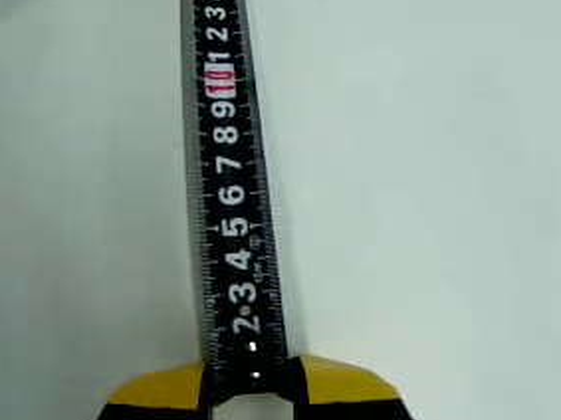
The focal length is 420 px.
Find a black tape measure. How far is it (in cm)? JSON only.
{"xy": [242, 317], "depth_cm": 11.3}
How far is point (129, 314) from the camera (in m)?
0.131
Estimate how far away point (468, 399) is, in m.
0.117
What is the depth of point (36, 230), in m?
0.140
